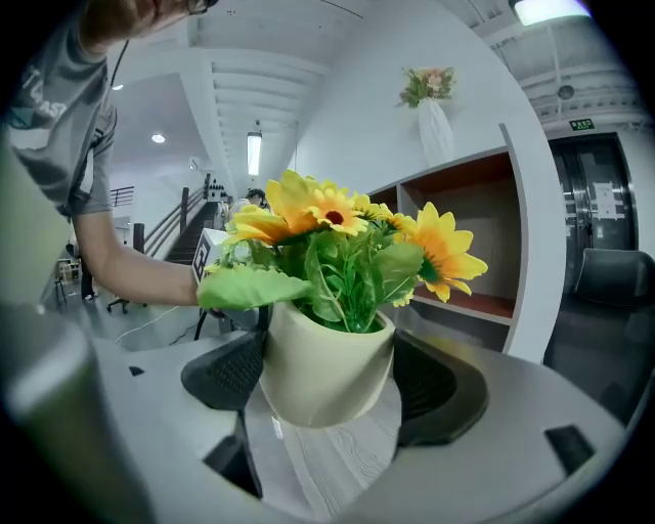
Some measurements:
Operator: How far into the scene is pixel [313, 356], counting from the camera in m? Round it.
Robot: 0.07 metres
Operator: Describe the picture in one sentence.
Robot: A gripper's dark fingers are around a pale pot of yellow artificial-looking flowers, with a person's arm on the left and white shelving behind.
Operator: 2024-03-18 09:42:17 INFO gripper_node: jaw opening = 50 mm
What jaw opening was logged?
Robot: The logged jaw opening was 50 mm.
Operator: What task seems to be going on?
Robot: The gripper seems to be grasping or placing a potted plant.
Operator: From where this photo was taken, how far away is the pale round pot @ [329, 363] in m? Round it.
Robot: 0.07 metres
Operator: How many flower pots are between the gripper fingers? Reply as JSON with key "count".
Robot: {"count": 1}
